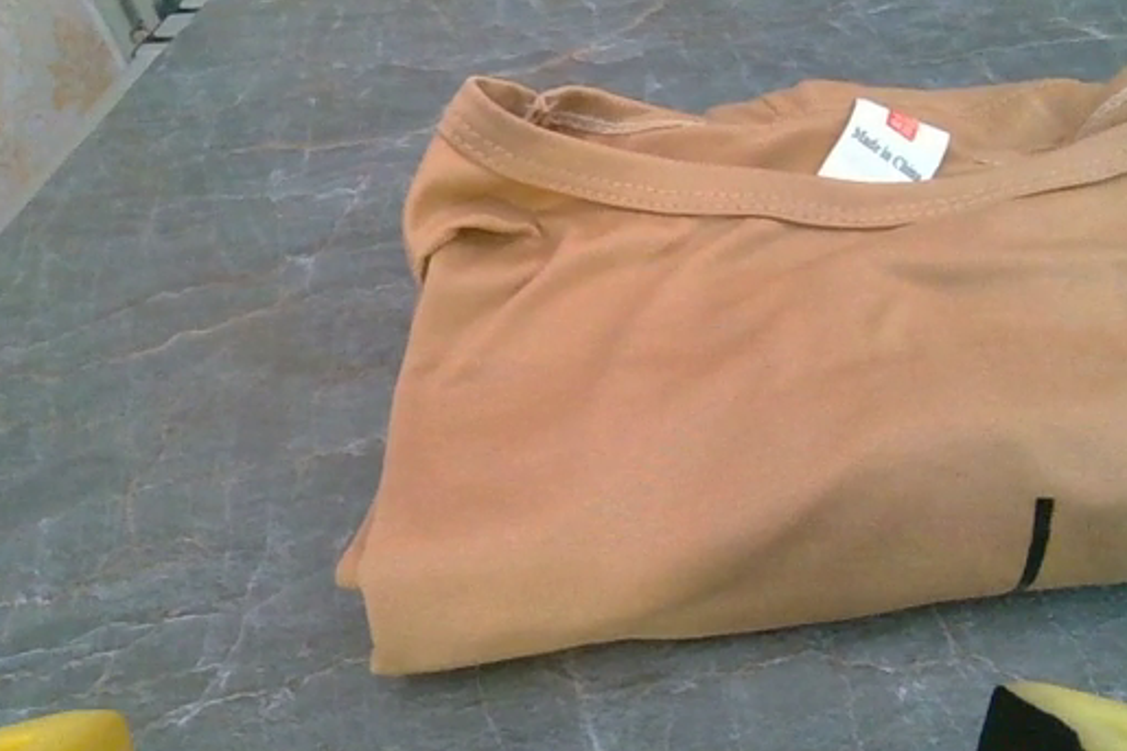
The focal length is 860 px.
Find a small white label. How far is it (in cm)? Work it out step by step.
Position in the image: (887, 147)
Opposite edges: (840, 136), (934, 173)
Size in pixels = √((934 - 840)² + (173 - 136)²) = 101 px
Real size ≈ 2.5 cm
Distance = focal length · real size / size in pixels = 860 · 2.5 / 101 = 21.3 cm
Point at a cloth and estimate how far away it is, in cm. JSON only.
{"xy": [721, 390], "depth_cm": 17.2}
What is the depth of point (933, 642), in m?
0.171
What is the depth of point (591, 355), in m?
0.188
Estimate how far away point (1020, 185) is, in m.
0.199
